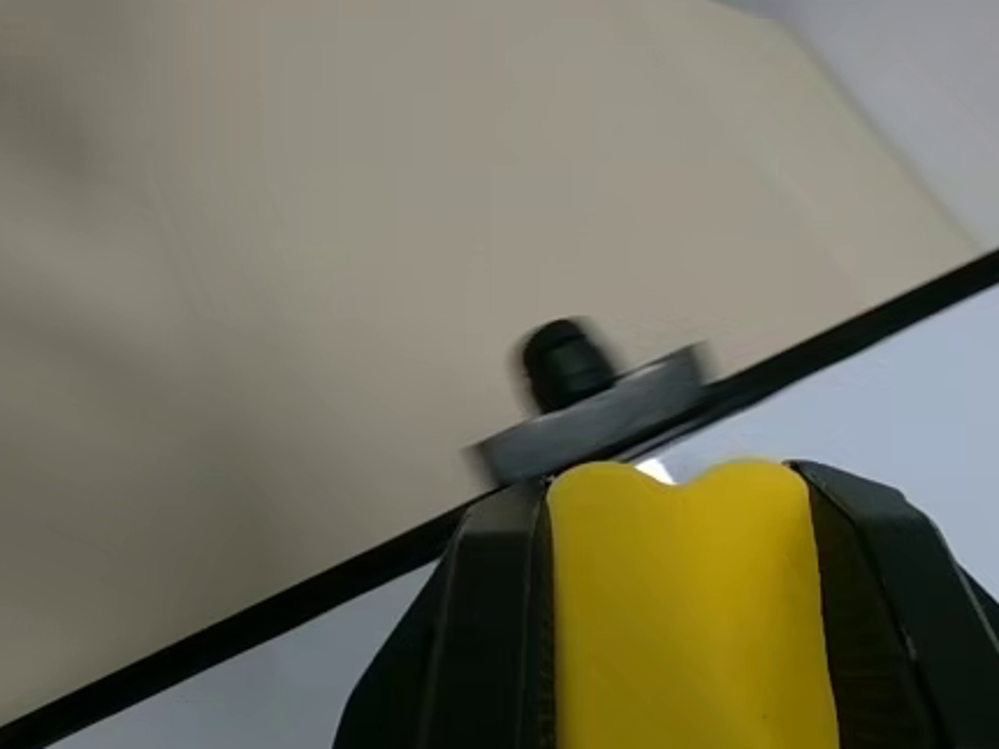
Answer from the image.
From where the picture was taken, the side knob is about 13 cm away.
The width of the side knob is 1 cm.
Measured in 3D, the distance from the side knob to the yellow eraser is 6 cm.
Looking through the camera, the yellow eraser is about 8 cm away.
